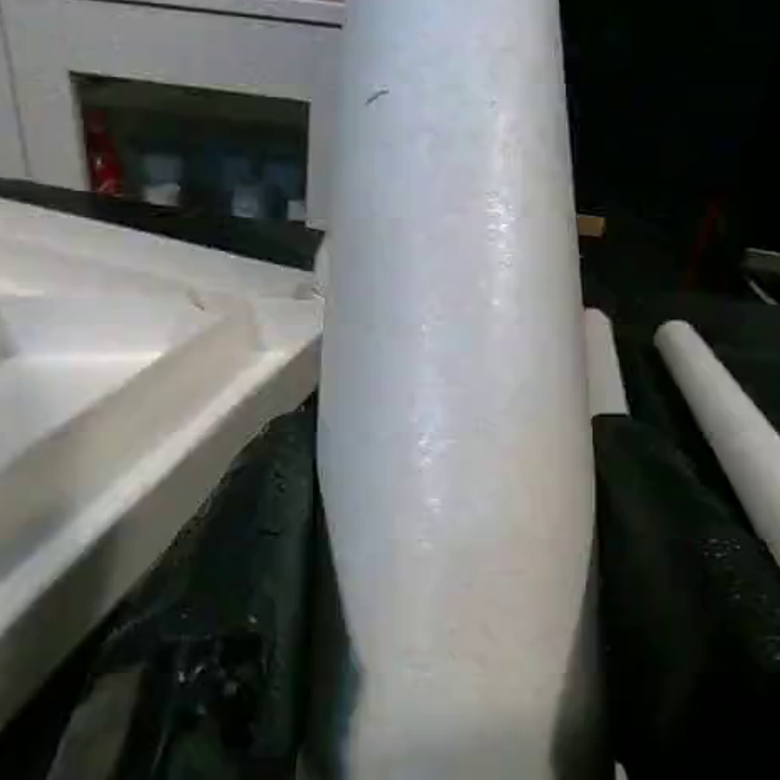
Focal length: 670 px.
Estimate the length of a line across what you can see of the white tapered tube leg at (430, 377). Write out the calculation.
Real size ≈ 3.7 cm
Opposite edges: (324, 379), (583, 376)
Size in the image = √((583 − 324)² + (379 − 376)²) = 259 px
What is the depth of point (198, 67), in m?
0.548
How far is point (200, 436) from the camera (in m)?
0.253
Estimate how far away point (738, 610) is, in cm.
6.4
